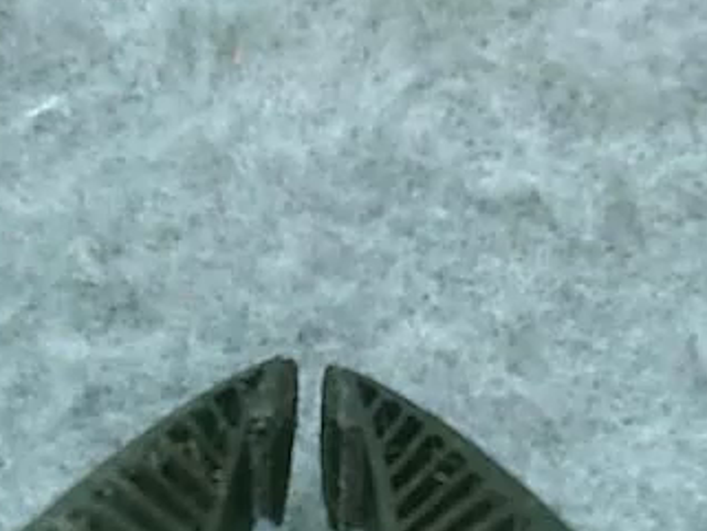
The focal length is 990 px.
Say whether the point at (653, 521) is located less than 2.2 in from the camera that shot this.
no
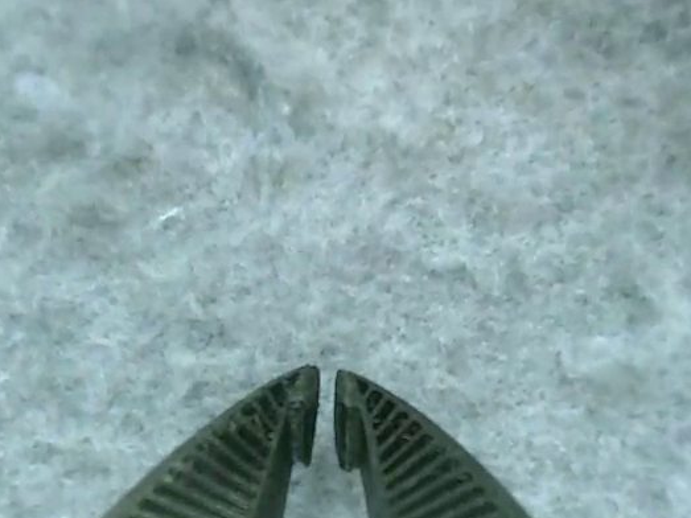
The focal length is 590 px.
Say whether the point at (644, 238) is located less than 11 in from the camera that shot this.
yes
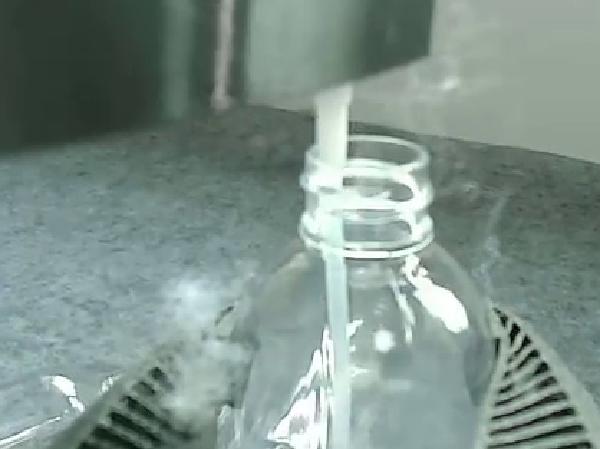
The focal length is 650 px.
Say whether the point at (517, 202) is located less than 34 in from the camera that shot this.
yes
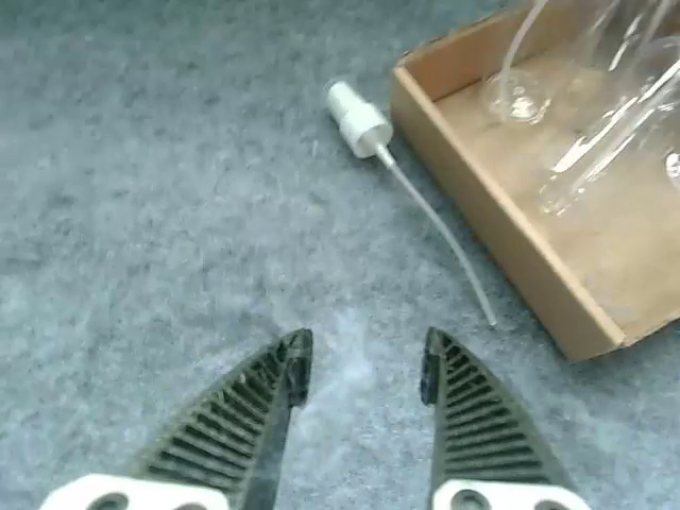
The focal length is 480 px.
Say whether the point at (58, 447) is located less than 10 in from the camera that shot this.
yes
